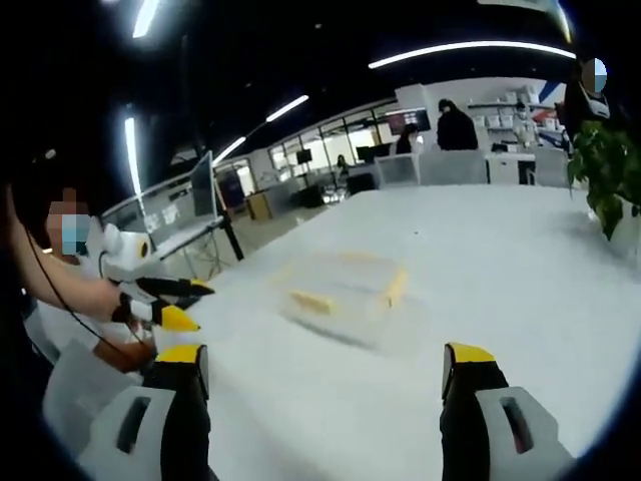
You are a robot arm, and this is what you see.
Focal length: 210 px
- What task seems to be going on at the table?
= It looks like grippers are being used to handle a see-through object with yellow parts on the table, though the exact goal isn't clear.
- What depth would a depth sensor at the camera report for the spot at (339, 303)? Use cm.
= 34.4
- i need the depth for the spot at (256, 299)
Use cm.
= 42.2
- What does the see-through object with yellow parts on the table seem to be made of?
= It looks like clear plastic.
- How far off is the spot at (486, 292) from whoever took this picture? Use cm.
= 24.7
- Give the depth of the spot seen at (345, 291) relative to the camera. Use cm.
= 37.0
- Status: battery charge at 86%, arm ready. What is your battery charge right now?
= It's at 86%.
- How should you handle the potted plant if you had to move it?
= I should grip it by the pot and keep it upright, so the leaves aren't crushed and it doesn't tip over.
